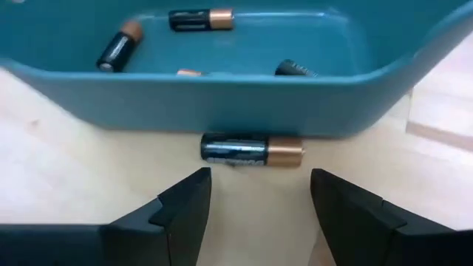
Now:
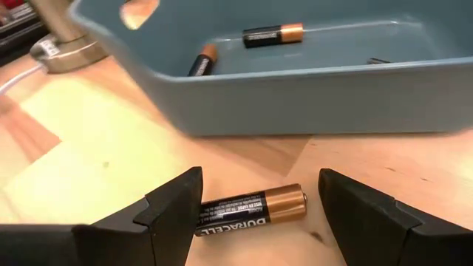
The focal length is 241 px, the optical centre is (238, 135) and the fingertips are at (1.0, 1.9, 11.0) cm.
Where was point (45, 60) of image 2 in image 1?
out of view
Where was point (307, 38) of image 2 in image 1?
[238, 26]
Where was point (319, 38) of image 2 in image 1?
[250, 26]
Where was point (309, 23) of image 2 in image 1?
[240, 7]
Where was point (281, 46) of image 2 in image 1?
[211, 33]
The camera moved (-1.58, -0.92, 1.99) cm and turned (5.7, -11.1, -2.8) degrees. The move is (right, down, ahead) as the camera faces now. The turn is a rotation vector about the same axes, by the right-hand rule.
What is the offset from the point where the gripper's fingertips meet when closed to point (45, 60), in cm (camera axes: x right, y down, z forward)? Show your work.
In image 1: out of view, so can't triangulate
Depth by eye ~ 22.9 cm
Right of the camera ~ -18.7 cm
Down from the camera ~ -7.3 cm
From the fingertips = (right, down, depth) - fingertips = (-18.7, -7.3, 22.9) - (1.0, 1.9, 11.0) = (-19.7, -9.2, 11.9) cm
Between the fingers? no
